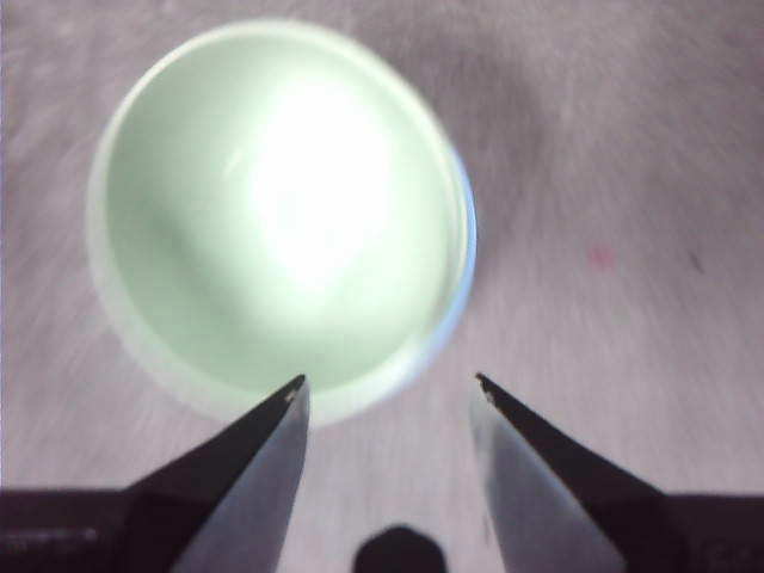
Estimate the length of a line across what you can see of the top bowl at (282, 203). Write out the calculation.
Physical span ≈ 13.9 cm
Edge pixels: (170, 51), (380, 400)
Span in pixels = sqrt((380 - 170)^2 + (400 - 51)^2) = 407 px
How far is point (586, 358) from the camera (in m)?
0.233
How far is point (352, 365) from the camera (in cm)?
20.3
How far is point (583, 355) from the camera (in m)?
0.234
